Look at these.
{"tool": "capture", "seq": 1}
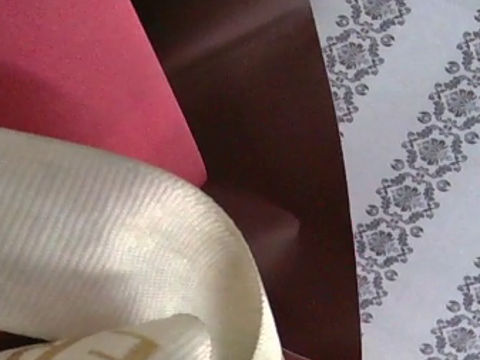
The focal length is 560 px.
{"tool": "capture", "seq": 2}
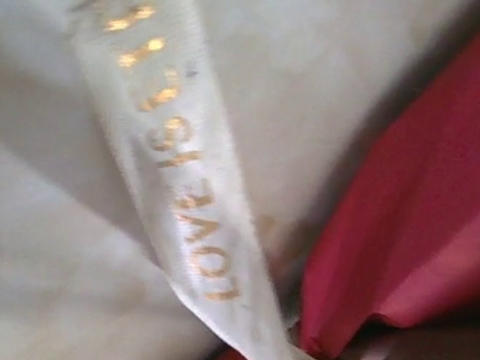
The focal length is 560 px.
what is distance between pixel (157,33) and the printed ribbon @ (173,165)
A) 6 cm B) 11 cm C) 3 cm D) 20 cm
C)
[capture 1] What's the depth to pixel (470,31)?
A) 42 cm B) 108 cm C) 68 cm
C)
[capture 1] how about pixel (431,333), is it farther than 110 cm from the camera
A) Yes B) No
B)
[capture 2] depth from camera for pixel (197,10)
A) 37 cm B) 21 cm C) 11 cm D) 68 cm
C)
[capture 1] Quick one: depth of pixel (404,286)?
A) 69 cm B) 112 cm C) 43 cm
A)
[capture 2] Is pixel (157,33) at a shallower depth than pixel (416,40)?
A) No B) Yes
B)
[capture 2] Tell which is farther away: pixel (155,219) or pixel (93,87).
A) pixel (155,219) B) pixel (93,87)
A)
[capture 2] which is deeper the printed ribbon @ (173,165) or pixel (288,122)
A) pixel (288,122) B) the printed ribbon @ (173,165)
A)
